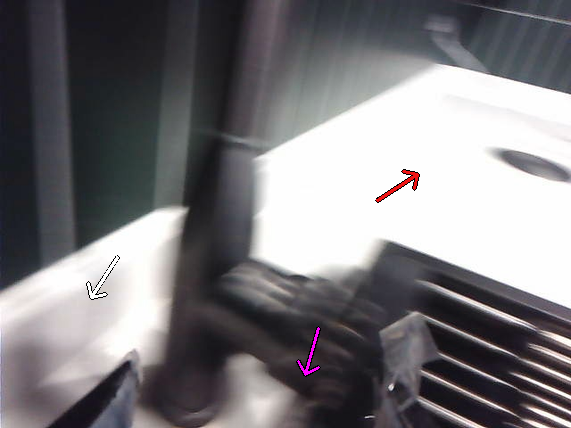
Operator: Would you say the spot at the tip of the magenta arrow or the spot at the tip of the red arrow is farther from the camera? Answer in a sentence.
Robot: Between the spot at the tip of the red arrow and the spot at the tip of the magenta arrow, the one that lies farther from the camera is the spot at the tip of the red arrow.
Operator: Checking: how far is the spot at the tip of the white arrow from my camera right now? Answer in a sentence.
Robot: The spot at the tip of the white arrow lies at roughly 21.4 cm from the camera.
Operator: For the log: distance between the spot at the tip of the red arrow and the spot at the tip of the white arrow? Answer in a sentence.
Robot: The spot at the tip of the red arrow and the spot at the tip of the white arrow sit about 49.6 cm from each other.
